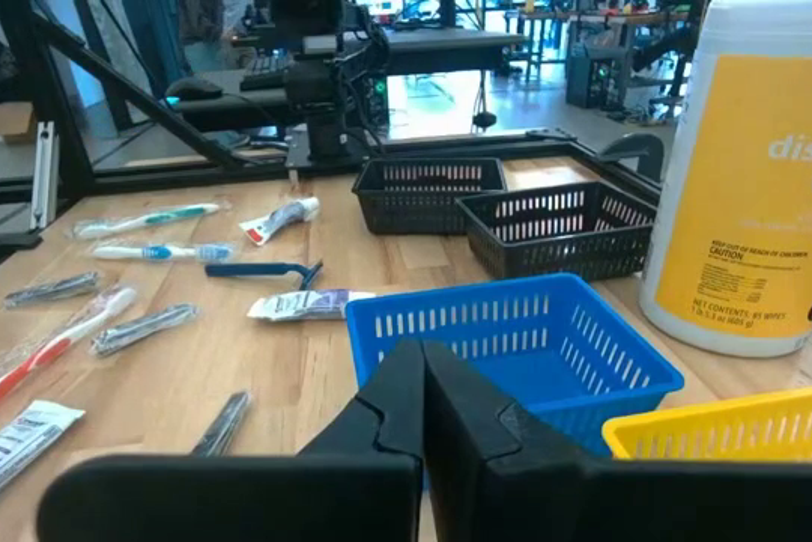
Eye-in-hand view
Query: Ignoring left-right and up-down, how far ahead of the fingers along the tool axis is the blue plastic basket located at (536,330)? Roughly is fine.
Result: 20 cm
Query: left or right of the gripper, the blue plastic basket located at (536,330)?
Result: Right
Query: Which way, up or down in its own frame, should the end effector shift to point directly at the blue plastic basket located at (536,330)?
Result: Down
